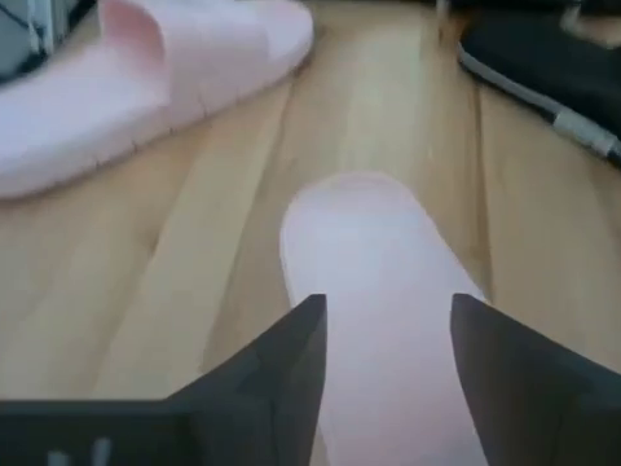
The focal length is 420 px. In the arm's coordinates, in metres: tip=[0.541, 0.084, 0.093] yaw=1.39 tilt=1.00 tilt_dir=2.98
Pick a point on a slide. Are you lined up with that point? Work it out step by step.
Slide: pixel (371, 285)
Where the gripper would land if lowered straight down: (385, 404)
Offset right in the picture ≈ -0.005 m
Offset up in the picture ≈ 0.059 m
Picture right, in the arm's axes = (cos(yaw), sin(yaw)) = (cos(1.39), sin(1.39)) = (0.180, 0.984)
Picture up, in the arm's axes = (-sin(yaw), cos(yaw)) = (-0.984, 0.180)
Move = offset right * picture right + offset up * picture up = -0.005 * (0.180, 0.984) + 0.059 * (-0.984, 0.180) = (-0.059, 0.006) m
New position = tip + move = (0.541, 0.084) + (-0.059, 0.006) = (0.482, 0.090) m
Distance to move = sqrt((-0.059)^2 + 0.006^2) = 0.059 m
Lined up (within 0.02 m)? 0.059 >= 0.02, so no
